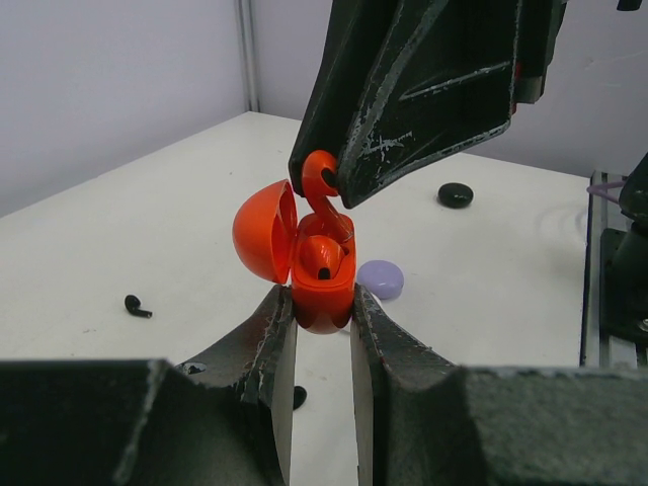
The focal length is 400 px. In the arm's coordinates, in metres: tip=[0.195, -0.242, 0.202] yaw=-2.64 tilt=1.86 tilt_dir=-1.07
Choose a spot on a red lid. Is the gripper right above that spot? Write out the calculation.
Red lid: pixel (264, 230)
Going straight down, the gripper lands at: (324, 295)
Offset right in the image ≈ -0.017 m
Offset up in the image ≈ -0.012 m (measured parallel to the ground, though from here the point appears above the landing spot)
Image right, in the arm's axes = (cos(yaw), sin(yaw)) = (cos(-2.64), sin(-2.64)) = (-0.877, -0.481)
Image up, in the arm's axes = (-sin(yaw), cos(yaw)) = (0.481, -0.877)
Move = offset right × image right + offset up × image up = -0.017 × (-0.877, -0.481) + (-0.012) × (0.481, -0.877) = (0.009, 0.019) m
New position = tip + move = (0.195, -0.242) + (0.009, 0.019) = (0.204, -0.223) m
Length of the move = √(0.009² + 0.019²) = 0.021 m
Lined up (within 0.02 m)? 0.021 ≥ 0.02, so no
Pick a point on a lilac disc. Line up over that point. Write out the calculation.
Lilac disc: pixel (383, 278)
Going straight down, the gripper lands at: (324, 295)
Offset right in the image ≈ 0.054 m
Offset up in the image ≈ 0.207 m
Image right, in the arm's axes = (cos(yaw), sin(yaw)) = (cos(-2.64), sin(-2.64)) = (-0.877, -0.481)
Image up, in the arm's axes = (-sin(yaw), cos(yaw)) = (0.481, -0.877)
Move = offset right × image right + offset up × image up = 0.054 × (-0.877, -0.481) + 0.207 × (0.481, -0.877) = (0.052, -0.208) m
New position = tip + move = (0.195, -0.242) + (0.052, -0.208) = (0.247, -0.450) m
Length of the move = √(0.052² + (-0.208)²) = 0.214 m
Lined up to begin with (within 0.02 m)? 0.214 ≥ 0.02, so no
